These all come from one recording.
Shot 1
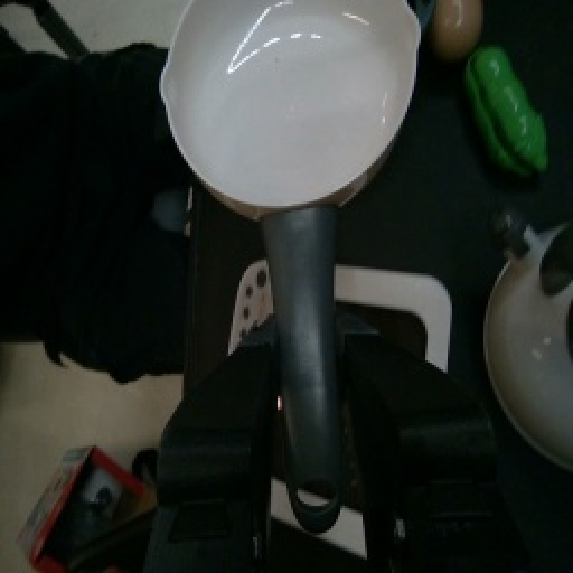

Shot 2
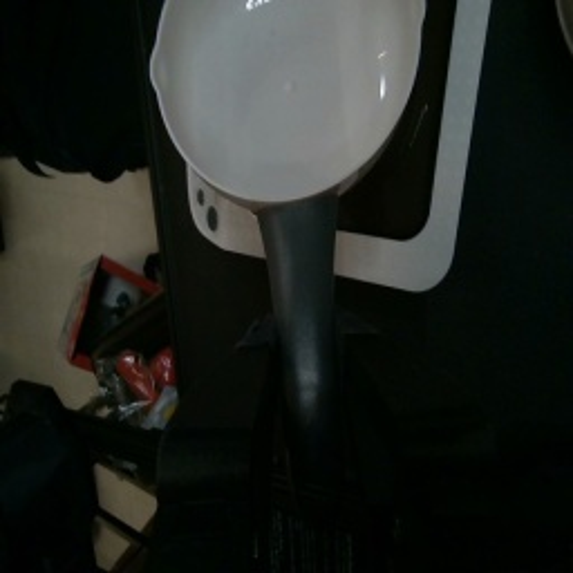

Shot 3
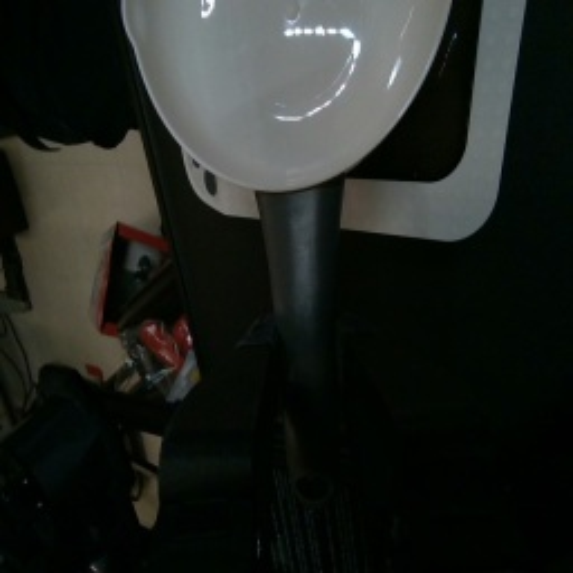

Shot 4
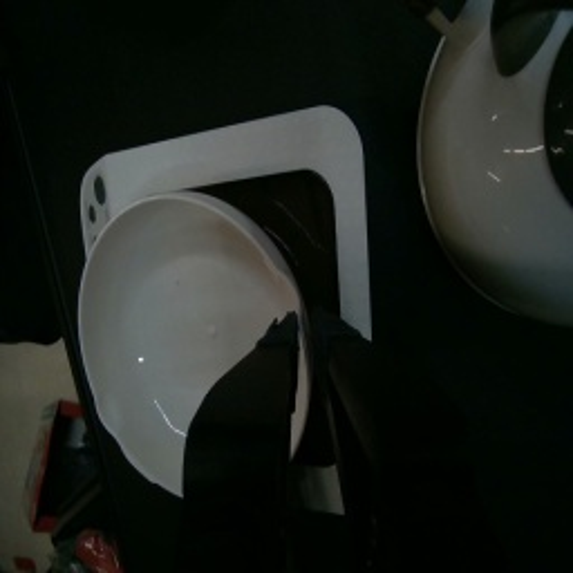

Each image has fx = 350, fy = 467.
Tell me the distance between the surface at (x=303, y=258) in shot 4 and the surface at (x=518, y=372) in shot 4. 4.2in.
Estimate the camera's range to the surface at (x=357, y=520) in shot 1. 10.1in.
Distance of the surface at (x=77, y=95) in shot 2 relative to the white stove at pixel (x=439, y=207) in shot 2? 22.3in.
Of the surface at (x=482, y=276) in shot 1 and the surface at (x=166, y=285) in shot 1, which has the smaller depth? The surface at (x=482, y=276) in shot 1.
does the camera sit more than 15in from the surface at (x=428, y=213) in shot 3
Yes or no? No.
